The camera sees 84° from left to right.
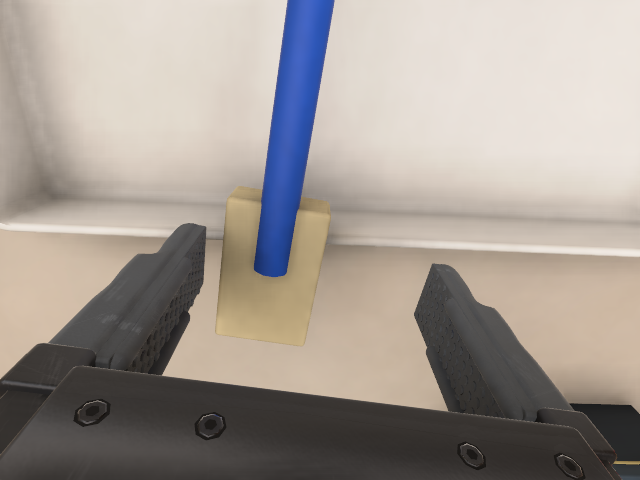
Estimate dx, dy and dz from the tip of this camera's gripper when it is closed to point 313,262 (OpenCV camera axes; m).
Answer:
(-0.001, -0.004, 0.002)

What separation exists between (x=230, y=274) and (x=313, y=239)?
41 millimetres

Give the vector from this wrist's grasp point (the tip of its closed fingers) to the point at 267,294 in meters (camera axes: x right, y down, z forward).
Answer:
(-0.023, 0.011, 0.008)

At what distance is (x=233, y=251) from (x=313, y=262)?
1.38 inches

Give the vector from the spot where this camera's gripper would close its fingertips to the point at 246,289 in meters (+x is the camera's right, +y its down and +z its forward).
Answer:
(-0.032, 0.008, 0.007)

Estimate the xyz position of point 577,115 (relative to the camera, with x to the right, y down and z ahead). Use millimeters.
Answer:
(142, -69, 195)

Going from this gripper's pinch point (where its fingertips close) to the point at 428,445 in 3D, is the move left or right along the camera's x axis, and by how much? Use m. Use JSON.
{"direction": "right", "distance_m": 0.020}

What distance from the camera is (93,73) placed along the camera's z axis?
18.4cm

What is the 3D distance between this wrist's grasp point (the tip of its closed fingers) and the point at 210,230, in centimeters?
6.0

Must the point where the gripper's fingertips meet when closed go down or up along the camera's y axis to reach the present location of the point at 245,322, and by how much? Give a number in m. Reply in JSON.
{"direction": "down", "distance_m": 0.025}

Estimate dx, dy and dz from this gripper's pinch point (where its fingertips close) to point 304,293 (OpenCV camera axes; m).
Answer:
(-0.006, 0.010, 0.008)

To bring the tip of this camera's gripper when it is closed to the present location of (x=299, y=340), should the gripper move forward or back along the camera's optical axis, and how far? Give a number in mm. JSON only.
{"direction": "forward", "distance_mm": 18}

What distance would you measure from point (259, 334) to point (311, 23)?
13.1 cm

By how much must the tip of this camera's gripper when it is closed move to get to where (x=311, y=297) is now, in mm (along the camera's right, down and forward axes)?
(-2, 12, 9)

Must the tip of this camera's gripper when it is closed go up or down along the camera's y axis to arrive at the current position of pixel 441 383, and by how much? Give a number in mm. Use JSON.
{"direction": "down", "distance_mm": 35}

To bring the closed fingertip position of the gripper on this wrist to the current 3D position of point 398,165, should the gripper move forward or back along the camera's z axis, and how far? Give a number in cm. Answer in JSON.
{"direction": "forward", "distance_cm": 5.3}

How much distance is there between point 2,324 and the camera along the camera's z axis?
25.4 centimetres

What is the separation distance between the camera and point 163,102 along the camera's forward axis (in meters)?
0.190

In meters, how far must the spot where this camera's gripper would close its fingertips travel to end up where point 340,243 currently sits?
0.029

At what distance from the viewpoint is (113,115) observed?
7.57 inches
